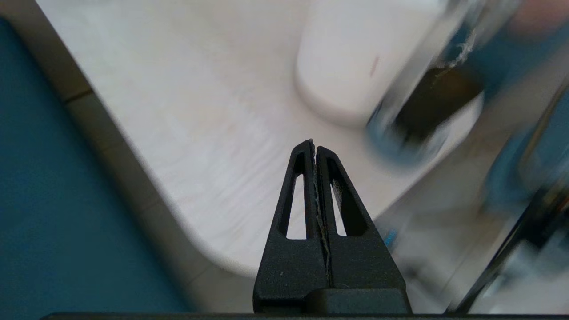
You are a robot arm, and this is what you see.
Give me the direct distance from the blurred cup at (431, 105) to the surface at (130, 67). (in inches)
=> 19.4 in
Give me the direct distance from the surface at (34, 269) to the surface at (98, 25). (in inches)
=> 20.0 in
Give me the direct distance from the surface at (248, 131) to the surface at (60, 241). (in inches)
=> 20.0 in
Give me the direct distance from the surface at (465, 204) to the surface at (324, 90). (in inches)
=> 46.2 in
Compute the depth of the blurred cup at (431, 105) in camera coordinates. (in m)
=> 0.435 m
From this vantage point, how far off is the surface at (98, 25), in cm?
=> 52.2 cm
